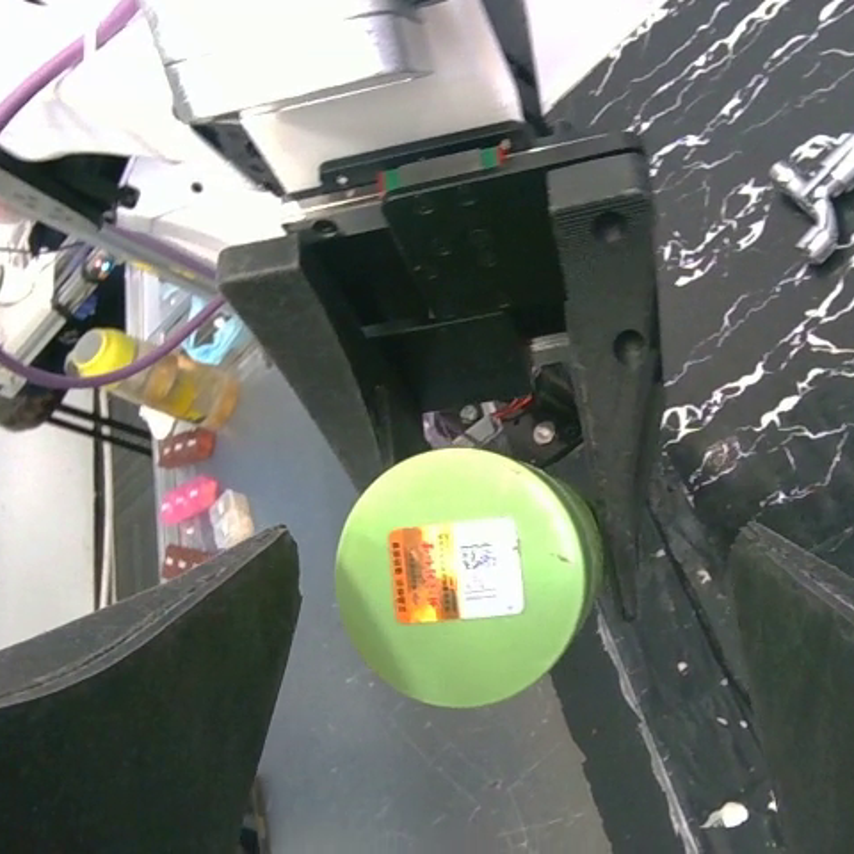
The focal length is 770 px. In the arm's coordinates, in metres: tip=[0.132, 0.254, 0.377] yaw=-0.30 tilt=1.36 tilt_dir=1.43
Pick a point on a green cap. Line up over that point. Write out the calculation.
Green cap: at (472, 552)
Spot straight below the gripper: (512, 533)
Gap right in the image ~ -0.006 m
Gap up in the image ~ -0.004 m
Image right, in the arm's axes = (cos(yaw), sin(yaw)) = (cos(-0.30), sin(-0.30)) = (0.955, -0.296)
Image up, in the arm's axes = (-sin(yaw), cos(yaw)) = (0.296, 0.955)
Move = gap right * image right + gap up * image up = -0.006 * (0.955, -0.296) + (-0.004) * (0.296, 0.955) = (-0.007, -0.002) m
Goal = tip + move = (0.132, 0.254) + (-0.007, -0.002) = (0.125, 0.252) m
Length of the move = sqrt((-0.007)**2 + (-0.002)**2) = 0.007 m
Lined up to begin with (within 0.02 m)? 0.007 < 0.02, so yes
